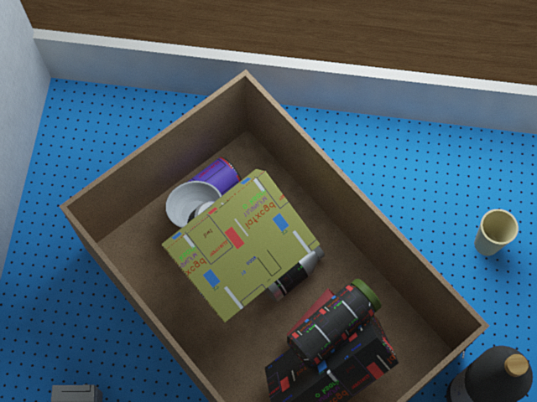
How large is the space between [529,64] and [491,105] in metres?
1.315

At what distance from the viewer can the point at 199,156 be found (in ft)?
5.495

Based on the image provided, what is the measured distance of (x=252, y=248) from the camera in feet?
4.731

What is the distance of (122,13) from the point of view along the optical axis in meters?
2.940

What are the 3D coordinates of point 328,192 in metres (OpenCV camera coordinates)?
(0.108, -0.016, 1.579)

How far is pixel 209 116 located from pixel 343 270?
1.244 feet

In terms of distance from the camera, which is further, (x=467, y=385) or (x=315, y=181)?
(x=315, y=181)

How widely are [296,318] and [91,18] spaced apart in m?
1.690

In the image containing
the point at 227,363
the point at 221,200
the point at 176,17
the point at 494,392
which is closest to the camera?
the point at 494,392

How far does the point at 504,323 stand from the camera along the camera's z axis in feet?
5.262

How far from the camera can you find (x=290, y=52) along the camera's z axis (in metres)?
2.887

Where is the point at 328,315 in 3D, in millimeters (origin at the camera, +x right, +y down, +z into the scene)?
(95, 181, 1387)

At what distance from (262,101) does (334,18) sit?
1463mm

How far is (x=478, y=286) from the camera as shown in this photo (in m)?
1.630

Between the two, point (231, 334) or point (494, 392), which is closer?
point (494, 392)

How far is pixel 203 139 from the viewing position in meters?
1.628

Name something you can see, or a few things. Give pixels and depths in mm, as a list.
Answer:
- bowl (189, 200): 1615 mm
- box (241, 244): 1436 mm

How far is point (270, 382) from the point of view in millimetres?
1470
